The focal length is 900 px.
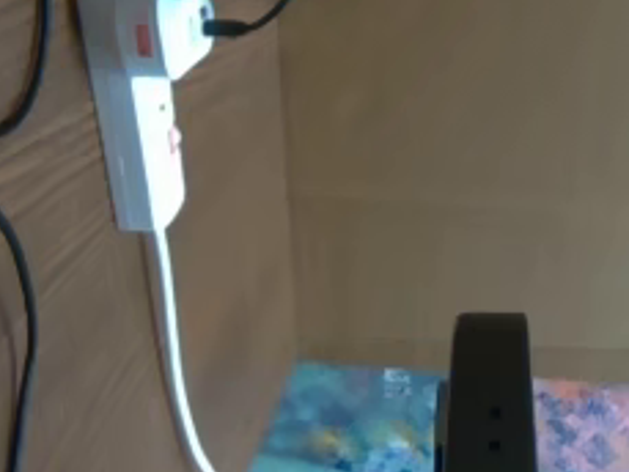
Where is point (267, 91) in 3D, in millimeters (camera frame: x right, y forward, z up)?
(-39, 901, 138)

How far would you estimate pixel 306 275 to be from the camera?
3.405ft

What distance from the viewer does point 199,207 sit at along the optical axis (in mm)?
725

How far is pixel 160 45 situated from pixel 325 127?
460mm

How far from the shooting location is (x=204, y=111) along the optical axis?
2.404 feet

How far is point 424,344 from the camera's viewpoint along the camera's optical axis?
1.046 metres

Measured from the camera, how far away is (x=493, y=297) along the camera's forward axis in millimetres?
1005

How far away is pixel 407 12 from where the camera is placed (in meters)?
0.899

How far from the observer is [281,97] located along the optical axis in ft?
3.100

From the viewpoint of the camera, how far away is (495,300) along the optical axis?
1004 mm

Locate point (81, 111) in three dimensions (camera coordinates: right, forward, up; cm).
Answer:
(-12.5, 54.0, 6.8)

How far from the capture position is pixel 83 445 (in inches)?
21.85

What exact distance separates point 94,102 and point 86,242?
0.080m

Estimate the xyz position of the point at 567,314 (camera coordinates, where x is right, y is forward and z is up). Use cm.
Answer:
(29.1, 99.5, -8.9)

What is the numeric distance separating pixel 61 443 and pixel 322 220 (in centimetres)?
51.6
